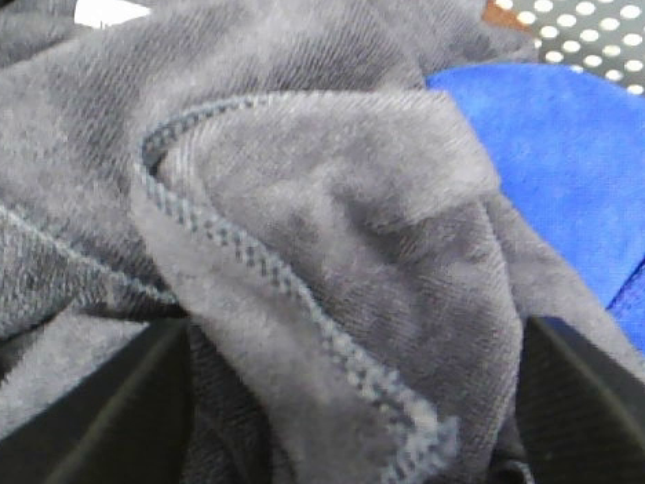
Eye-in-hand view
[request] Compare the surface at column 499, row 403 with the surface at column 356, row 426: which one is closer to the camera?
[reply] surface at column 356, row 426
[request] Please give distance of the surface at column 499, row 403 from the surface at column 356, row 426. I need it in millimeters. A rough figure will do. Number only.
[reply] 72
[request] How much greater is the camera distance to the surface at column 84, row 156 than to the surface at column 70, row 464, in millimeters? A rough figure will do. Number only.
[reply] 74
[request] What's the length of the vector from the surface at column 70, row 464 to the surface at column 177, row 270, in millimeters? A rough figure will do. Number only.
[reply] 56
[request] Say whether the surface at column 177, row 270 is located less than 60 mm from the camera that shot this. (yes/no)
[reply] No
